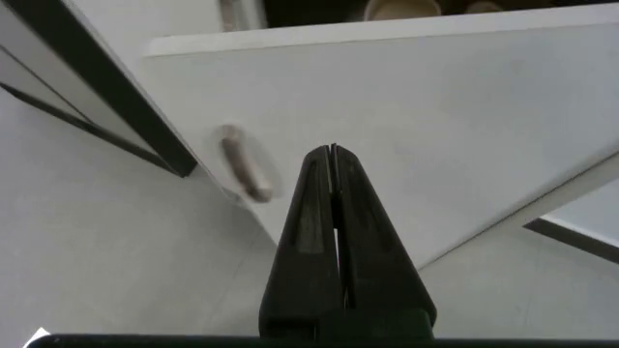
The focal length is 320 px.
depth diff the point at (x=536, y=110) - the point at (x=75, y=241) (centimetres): -84
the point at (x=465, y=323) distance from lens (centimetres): 82
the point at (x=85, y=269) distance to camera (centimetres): 102
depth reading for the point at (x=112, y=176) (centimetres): 114
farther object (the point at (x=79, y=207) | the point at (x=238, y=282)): point at (x=79, y=207)
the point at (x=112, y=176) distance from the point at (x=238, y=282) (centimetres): 62
